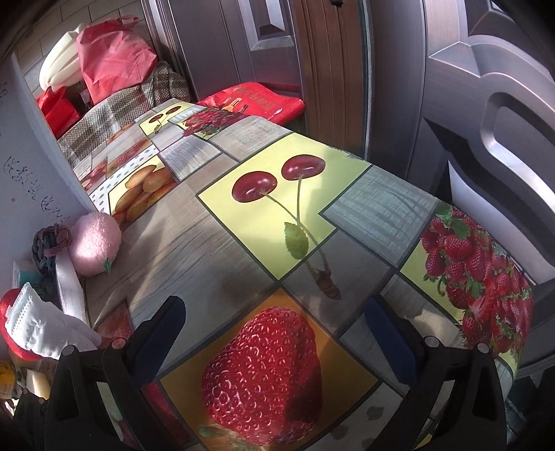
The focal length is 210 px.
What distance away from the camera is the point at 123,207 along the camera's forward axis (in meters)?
0.212

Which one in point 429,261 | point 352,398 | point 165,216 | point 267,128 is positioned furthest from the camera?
point 267,128

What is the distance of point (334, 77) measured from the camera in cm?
24.2

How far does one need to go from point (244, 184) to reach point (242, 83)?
2.137ft

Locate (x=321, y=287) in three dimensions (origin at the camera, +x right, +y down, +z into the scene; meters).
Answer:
(0.027, 0.030, 0.119)

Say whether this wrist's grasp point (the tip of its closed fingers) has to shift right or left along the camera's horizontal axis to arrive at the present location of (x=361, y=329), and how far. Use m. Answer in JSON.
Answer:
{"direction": "right", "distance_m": 0.045}

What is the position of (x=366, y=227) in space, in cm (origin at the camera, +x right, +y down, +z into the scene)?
(6.1, -0.5, 13.3)

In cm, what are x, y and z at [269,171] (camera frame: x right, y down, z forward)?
(-0.5, -5.8, 18.8)

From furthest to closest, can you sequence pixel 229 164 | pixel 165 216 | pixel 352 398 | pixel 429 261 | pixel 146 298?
1. pixel 229 164
2. pixel 165 216
3. pixel 146 298
4. pixel 429 261
5. pixel 352 398

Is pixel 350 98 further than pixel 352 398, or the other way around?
pixel 350 98

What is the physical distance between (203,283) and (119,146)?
0.432 meters

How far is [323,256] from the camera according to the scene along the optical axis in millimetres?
129

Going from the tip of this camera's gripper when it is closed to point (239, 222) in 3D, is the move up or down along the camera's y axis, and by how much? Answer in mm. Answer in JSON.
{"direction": "up", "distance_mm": 46}

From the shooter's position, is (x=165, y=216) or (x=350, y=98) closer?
(x=165, y=216)

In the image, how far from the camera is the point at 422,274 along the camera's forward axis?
106mm

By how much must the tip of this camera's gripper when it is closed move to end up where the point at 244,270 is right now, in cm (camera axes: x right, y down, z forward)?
(-2.0, -1.4, 0.5)

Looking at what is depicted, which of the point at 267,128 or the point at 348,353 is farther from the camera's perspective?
the point at 267,128

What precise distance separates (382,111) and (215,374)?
0.380 metres

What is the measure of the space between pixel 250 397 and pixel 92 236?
0.585ft

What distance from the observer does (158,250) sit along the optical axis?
160mm

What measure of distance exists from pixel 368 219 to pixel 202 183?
155mm

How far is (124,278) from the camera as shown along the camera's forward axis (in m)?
0.149

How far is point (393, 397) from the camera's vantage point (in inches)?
2.98

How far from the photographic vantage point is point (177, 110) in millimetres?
388

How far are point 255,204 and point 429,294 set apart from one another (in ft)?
0.456

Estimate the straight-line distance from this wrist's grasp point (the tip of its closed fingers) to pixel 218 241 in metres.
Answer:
0.058

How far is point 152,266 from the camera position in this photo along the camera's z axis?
0.496ft
